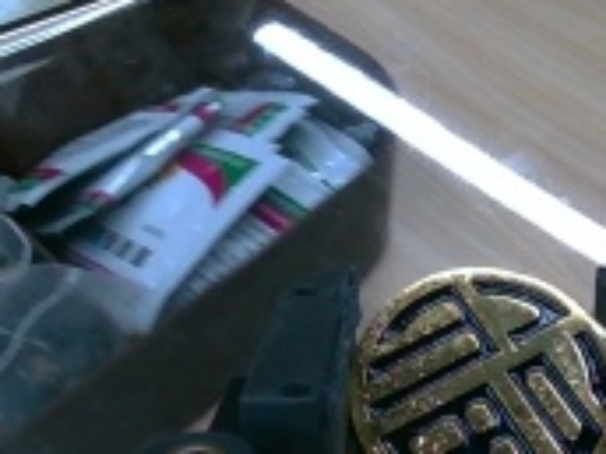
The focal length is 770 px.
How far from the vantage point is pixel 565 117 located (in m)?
0.349

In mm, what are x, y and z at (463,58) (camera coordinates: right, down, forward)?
(80, -84, 377)

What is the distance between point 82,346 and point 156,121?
0.098 meters

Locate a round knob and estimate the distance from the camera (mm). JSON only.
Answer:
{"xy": [484, 395], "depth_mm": 82}

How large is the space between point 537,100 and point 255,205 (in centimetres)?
16.8

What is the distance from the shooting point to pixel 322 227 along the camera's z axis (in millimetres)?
248

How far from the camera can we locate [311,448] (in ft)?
0.231

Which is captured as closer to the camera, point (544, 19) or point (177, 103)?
point (177, 103)

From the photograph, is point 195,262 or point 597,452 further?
point 195,262

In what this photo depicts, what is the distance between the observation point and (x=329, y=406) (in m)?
0.071

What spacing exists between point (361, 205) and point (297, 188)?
0.022 meters

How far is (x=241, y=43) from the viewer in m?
0.333

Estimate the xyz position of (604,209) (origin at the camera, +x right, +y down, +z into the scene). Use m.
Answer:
(0.129, -0.008, 0.314)

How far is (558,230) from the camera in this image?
307 millimetres

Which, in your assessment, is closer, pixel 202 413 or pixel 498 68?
pixel 202 413

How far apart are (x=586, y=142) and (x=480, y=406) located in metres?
0.286

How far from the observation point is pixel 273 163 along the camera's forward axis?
26.1 centimetres

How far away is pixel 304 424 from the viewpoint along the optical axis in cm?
7.0
